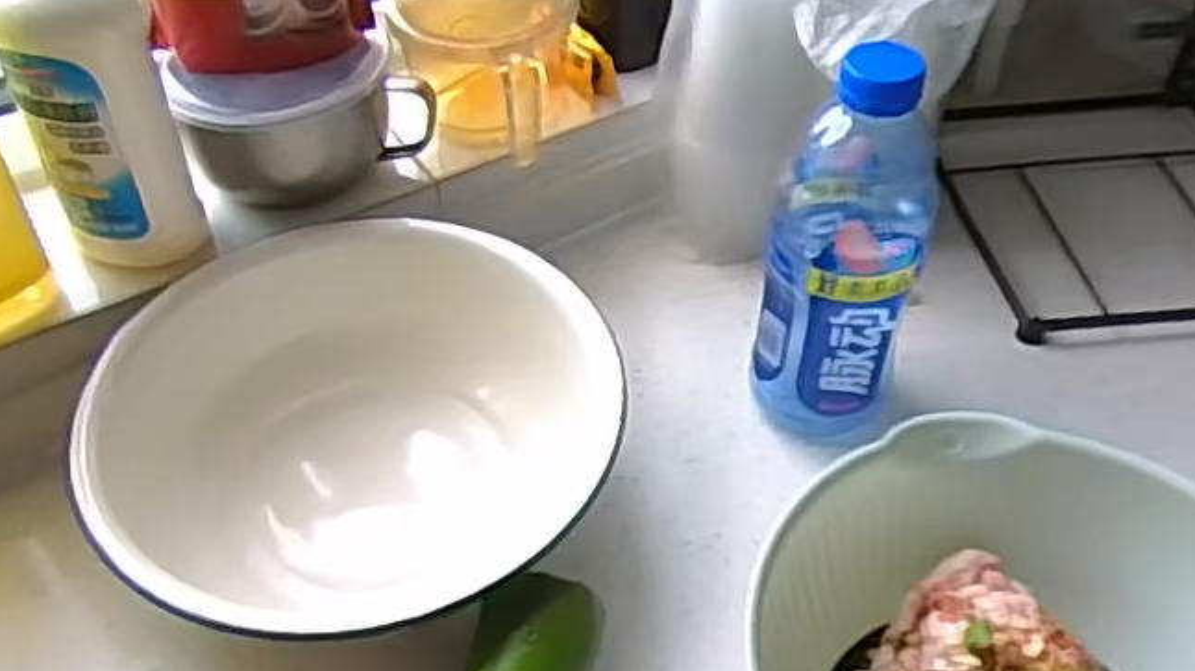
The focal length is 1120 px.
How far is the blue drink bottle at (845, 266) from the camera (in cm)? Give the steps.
Edge pixels: (898, 43), (799, 438)
Physical span ≈ 22.9 cm
Apparent span = √((898 − 799)² + (438 − 43)²) = 407 px
Depth = focal length × physical span / apparent span = 1120 × 22.9 / 407 = 63.0 cm
